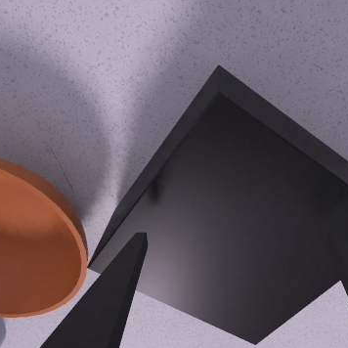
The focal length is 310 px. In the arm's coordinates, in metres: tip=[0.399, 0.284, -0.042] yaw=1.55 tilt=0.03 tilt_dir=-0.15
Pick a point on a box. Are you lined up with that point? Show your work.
Box: at (243, 213)
Spot straight below the gripper: (236, 223)
Gap right in the picture ~ 0.003 m
Gap up in the picture ~ 0.006 m
Picture right, in the arm's axes = (cos(yaw), sin(yaw)) = (cos(1.55), sin(1.55)) = (0.021, 1.000)
Picture up, in the arm's axes = (-sin(yaw), cos(yaw)) = (-1.000, 0.021)
Move = gap right * picture right + gap up * picture up = 0.003 * (0.021, 1.000) + 0.006 * (-1.000, 0.021) = (-0.006, 0.003) m
Target = tip + move = (0.399, 0.284) + (-0.006, 0.003) = (0.393, 0.287) m
Length of the move = sqrt((-0.006)**2 + 0.003**2) = 0.007 m
Lined up (within 0.02 m)? 0.007 < 0.02, so yes
